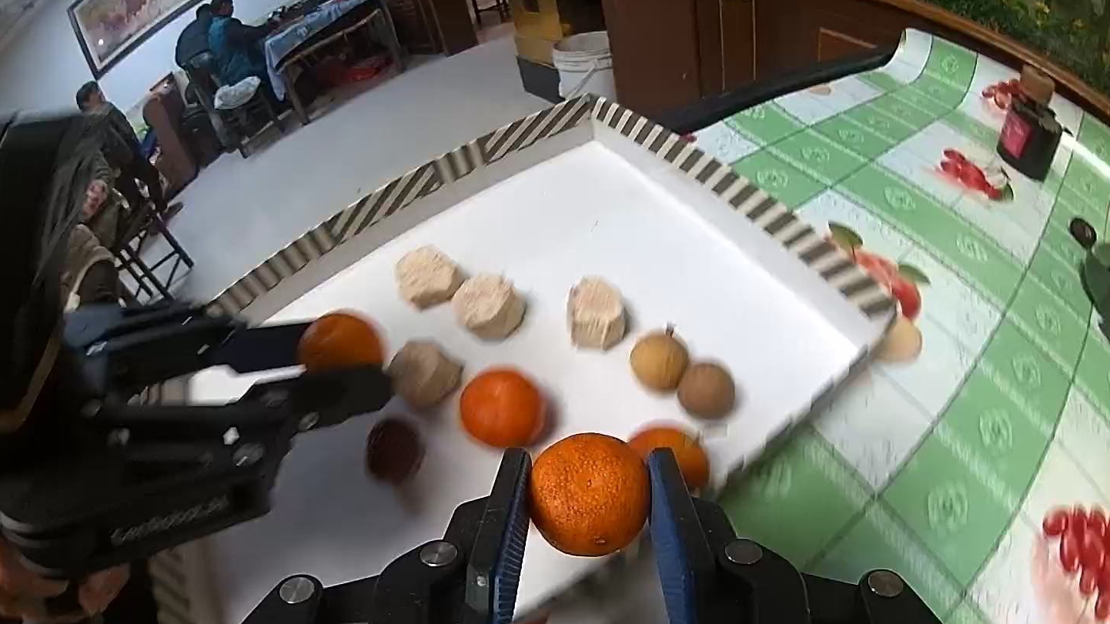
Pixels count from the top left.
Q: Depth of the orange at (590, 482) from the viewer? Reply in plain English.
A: Roughly 4.2in from the viewpoint.
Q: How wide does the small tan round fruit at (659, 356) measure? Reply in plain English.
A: About 0.9in across.
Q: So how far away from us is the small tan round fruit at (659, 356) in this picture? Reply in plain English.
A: 7.0in from the camera.
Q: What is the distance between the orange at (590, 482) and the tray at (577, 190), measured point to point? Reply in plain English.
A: The distance is about 8.1in.
